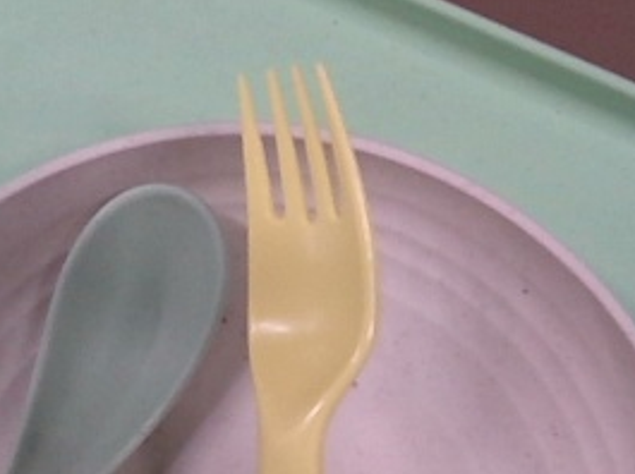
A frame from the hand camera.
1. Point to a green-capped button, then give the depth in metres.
I don't see any green-capped button in this image.
2. dist the spot at (5, 166) to the spot at (513, 130)?
0.122 m
3. Find a pale yellow fork. Give the pixel, then the depth in metres.
(303, 305), 0.164 m
4. Locate a grey-green spoon and estimate the distance from the camera (metres).
(94, 377), 0.200 m
5. What's the range from the camera to the spot at (269, 300)?
0.164 m
